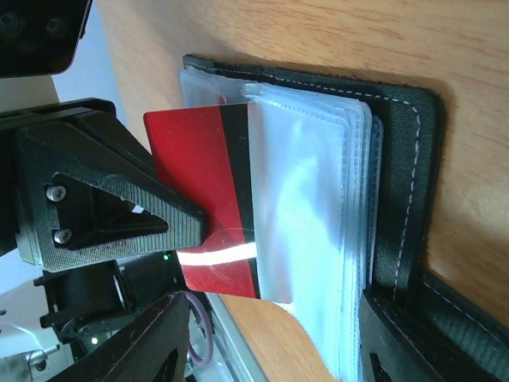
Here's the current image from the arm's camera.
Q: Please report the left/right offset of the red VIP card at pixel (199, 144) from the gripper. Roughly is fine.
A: 3 cm to the left
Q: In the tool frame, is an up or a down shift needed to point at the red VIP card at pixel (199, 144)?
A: up
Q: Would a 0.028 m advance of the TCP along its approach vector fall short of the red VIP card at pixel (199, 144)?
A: yes
